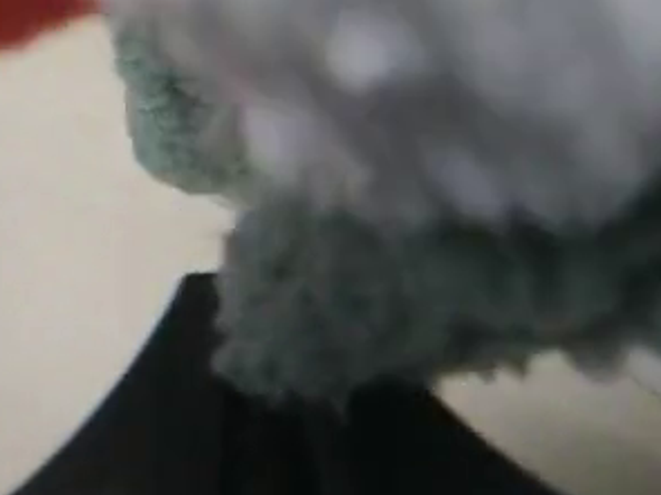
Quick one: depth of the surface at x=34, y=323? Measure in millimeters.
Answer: About 262 millimeters from the camera.
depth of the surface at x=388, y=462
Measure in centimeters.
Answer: Depth: 8.1 centimeters.
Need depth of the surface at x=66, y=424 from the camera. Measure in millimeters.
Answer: Approximately 252 millimeters.
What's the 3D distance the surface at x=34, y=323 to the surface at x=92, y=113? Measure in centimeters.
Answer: Roughly 5.2 centimeters.
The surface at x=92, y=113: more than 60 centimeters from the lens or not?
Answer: no
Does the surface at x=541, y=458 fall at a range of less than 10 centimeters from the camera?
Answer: no
